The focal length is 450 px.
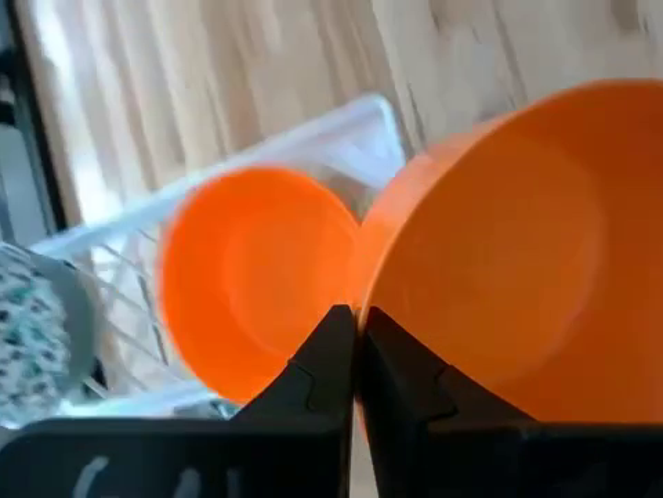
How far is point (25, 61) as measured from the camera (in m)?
0.522

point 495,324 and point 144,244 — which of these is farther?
point 144,244

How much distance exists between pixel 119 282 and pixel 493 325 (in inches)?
17.85

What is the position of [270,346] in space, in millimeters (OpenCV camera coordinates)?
(-35, 55, 250)

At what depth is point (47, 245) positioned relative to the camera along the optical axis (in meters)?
0.326

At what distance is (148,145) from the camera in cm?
47.6

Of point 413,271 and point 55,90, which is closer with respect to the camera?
point 413,271

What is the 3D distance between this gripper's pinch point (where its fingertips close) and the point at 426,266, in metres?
0.037

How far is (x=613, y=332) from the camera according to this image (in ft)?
0.482

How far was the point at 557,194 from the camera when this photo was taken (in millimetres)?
139

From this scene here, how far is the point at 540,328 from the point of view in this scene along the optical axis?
0.154m

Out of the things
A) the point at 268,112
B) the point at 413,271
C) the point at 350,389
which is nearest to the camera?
the point at 350,389

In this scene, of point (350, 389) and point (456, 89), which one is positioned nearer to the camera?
point (350, 389)

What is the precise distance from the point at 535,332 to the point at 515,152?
64mm

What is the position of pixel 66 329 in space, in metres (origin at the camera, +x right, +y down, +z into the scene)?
(-0.155, 0.047, 0.256)

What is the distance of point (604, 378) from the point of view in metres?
0.145

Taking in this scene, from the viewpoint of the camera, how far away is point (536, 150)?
0.429 feet

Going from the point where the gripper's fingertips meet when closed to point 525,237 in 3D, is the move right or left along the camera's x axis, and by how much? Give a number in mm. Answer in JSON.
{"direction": "right", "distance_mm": 54}

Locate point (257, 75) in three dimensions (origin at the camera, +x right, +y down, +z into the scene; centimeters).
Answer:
(-7.1, -16.6, 42.8)

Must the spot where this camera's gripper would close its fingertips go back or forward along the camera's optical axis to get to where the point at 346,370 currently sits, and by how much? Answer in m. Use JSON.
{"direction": "back", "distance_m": 0.038}

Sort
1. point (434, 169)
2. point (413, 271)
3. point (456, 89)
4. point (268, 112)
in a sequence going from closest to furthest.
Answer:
point (434, 169) < point (413, 271) < point (456, 89) < point (268, 112)

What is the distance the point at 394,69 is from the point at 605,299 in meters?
0.292

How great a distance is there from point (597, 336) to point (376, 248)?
9.7 cm

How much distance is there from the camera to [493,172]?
130 millimetres

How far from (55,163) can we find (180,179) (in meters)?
0.184

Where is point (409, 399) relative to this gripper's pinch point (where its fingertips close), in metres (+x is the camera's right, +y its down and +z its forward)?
(0.004, 0.002, -0.044)
